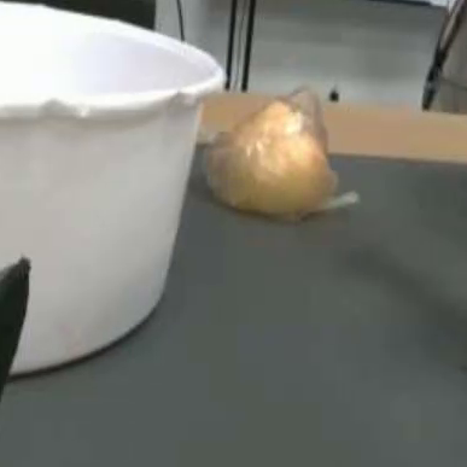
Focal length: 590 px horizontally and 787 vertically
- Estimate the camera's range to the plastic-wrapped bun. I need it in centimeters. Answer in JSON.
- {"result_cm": 42.3}
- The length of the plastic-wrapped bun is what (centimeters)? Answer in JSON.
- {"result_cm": 9.0}
